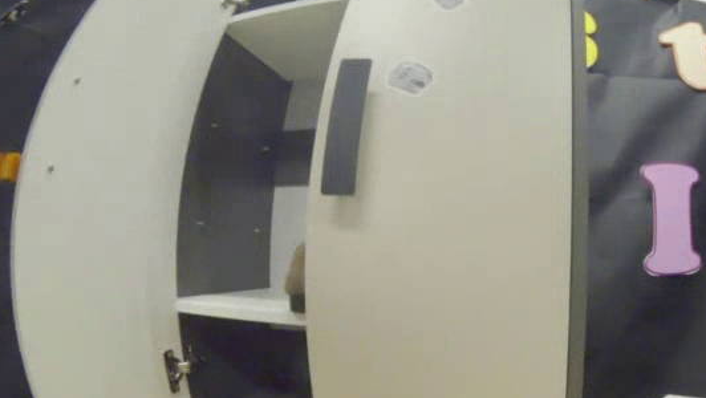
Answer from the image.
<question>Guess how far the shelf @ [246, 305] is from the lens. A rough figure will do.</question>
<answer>Roughly 50 centimeters</answer>
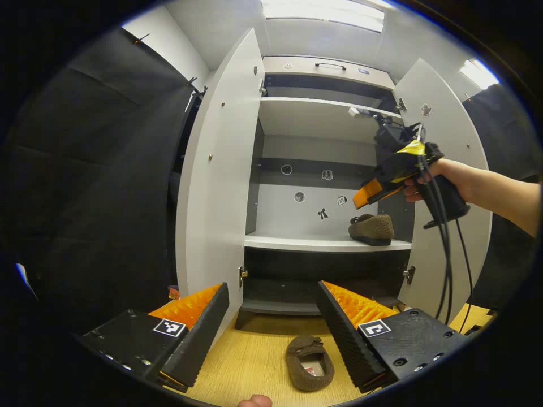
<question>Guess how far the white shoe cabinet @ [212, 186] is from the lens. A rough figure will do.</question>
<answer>Roughly 23 centimeters</answer>
